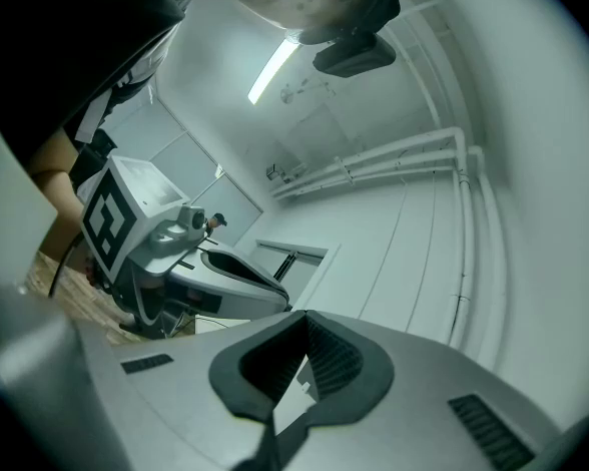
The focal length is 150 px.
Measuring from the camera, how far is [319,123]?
2230 millimetres

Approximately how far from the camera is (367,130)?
1.844 meters

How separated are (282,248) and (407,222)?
1780 millimetres

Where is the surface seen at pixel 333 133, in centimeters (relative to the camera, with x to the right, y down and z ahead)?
(61.7, -170.5, 222.0)

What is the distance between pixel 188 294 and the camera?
0.108 m

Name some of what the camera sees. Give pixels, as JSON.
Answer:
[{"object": "ceiling light", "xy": [275, 68]}]

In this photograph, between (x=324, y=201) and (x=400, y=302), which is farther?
(x=324, y=201)

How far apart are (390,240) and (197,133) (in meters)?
3.673

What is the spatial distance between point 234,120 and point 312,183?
230.5cm

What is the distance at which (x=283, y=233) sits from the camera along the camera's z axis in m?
2.517

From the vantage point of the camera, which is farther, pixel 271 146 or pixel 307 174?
pixel 271 146

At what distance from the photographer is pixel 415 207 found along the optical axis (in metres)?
1.089

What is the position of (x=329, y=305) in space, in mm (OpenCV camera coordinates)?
(256, 528, 1068)

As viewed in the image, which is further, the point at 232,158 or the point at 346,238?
the point at 232,158

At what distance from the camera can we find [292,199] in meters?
3.565

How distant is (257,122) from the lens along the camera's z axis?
2.908 metres

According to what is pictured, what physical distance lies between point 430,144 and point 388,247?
49.72 inches

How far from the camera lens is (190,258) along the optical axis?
128 millimetres
